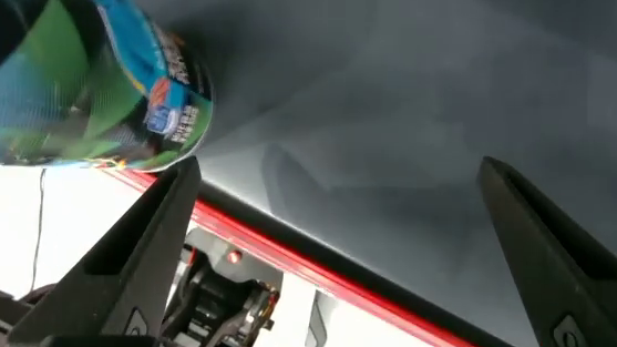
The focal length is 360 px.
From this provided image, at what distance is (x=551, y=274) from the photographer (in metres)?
0.084

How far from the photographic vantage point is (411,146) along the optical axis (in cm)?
16.3

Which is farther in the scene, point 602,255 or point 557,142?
point 557,142

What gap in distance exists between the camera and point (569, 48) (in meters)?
0.161

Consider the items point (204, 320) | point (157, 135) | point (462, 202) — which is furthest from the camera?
point (204, 320)

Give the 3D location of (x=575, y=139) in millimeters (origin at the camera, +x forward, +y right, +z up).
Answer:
(159, 117, 15)

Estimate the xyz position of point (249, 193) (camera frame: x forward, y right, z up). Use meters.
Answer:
(0.171, -0.028, -0.009)

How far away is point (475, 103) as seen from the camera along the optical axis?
0.162m

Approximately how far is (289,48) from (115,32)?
8.0 centimetres

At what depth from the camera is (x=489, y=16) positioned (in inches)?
6.43

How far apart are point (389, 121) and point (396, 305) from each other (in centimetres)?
8.5

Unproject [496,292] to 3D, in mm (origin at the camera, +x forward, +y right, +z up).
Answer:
(159, 83, -52)

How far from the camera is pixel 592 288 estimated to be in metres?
0.072

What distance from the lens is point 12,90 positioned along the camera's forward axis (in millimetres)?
82

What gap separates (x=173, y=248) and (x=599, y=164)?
17.6cm

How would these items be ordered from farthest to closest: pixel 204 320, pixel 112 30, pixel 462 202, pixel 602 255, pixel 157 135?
pixel 204 320 > pixel 462 202 > pixel 157 135 > pixel 112 30 > pixel 602 255

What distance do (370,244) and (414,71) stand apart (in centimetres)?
8.0

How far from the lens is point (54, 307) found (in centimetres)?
6.8

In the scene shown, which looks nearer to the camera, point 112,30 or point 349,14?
point 112,30

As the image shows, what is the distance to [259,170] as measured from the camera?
16.9cm

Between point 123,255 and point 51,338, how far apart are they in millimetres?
24

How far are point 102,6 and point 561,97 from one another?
179 mm

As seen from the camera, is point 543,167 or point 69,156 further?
point 543,167
